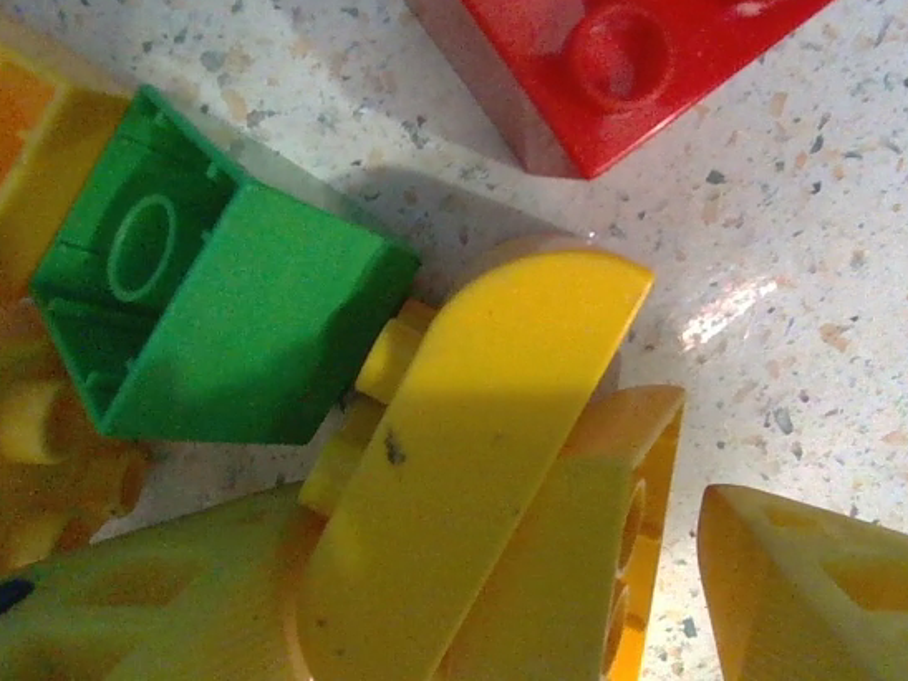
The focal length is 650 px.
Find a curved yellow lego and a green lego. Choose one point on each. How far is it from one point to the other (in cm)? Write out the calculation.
Curved yellow lego: at (511, 362), depth ≈ 6.8 cm
Green lego: at (212, 307), depth ≈ 6.8 cm
Gap across the image ≈ 3.2 cm
Depth gap = 6.8 - 6.8 = 0.0 cm
Distance = sqrt(gap across the image^2 + depth gap^2) = sqrt(3.2^2 + 0.0^2) = 3.2 cm
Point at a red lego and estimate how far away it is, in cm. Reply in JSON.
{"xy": [589, 9], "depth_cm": 5.8}
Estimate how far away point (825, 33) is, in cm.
9.8
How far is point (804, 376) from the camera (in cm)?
10.8
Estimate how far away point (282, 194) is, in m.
0.067
